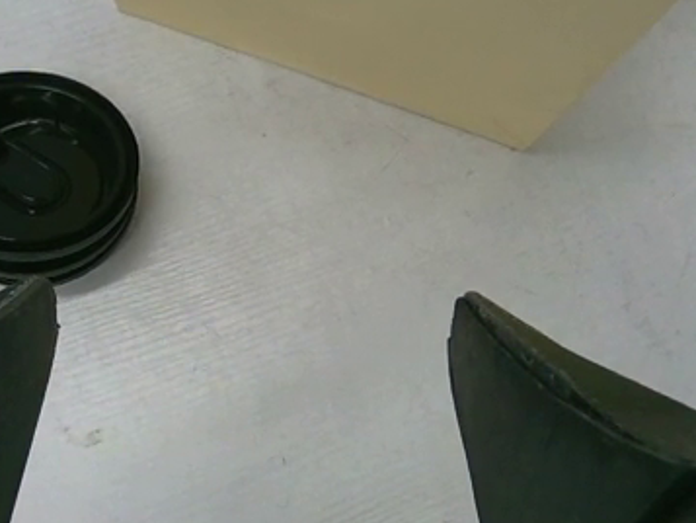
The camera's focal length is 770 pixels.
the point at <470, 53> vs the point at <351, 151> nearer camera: point at <470, 53>
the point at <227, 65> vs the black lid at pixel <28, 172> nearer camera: black lid at pixel <28, 172>
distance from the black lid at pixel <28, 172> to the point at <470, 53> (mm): 189
